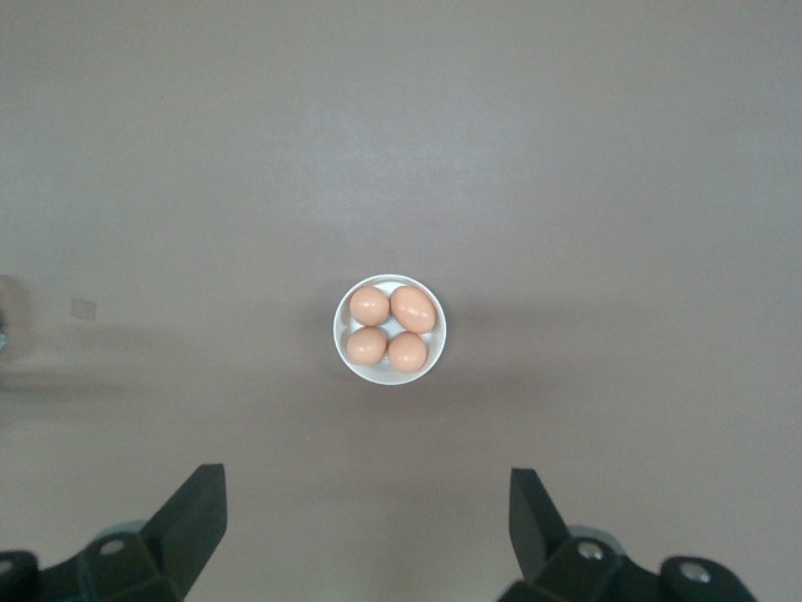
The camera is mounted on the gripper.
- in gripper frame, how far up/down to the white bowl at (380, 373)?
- down: 2.3 inches
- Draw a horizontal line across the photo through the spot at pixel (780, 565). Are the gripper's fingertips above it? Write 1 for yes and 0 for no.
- 1
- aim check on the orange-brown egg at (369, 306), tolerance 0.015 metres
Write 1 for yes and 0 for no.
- 0
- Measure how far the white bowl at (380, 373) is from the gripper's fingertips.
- 14.4 inches
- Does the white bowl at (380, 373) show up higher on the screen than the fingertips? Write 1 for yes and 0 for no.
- 1
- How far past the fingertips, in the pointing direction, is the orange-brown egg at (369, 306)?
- 13.5 inches
